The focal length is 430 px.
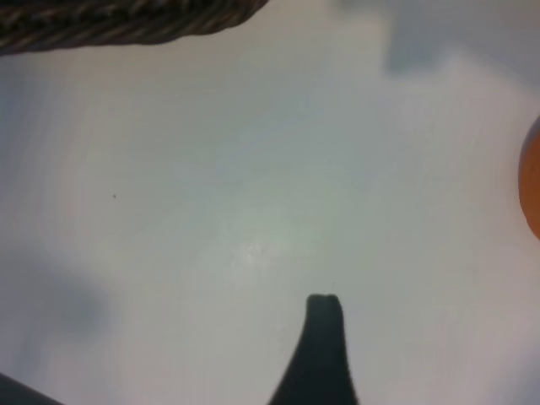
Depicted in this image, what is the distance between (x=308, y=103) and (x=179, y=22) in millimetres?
57

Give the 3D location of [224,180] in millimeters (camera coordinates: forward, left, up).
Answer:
(180, 20, 5)

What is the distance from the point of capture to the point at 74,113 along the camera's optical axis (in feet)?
0.595

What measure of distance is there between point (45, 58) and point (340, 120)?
0.123 meters

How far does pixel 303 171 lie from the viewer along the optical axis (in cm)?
17.7

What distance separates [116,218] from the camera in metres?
0.185

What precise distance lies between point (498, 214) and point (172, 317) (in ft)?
0.465

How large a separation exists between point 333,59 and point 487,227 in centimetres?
9.0

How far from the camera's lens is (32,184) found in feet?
0.611

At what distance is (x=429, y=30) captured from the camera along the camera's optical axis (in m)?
0.165

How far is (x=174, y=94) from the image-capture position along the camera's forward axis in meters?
0.177

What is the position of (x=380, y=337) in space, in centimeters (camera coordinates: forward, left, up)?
(18.4, -4.6, -6.1)

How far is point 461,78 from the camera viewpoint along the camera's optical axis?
0.167 meters

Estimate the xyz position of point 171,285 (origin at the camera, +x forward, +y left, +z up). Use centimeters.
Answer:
(18.8, 4.4, -4.0)

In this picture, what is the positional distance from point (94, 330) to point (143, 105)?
10.2 centimetres

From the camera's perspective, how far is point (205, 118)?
177 millimetres

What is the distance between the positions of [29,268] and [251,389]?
0.365ft

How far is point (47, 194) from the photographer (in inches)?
7.34
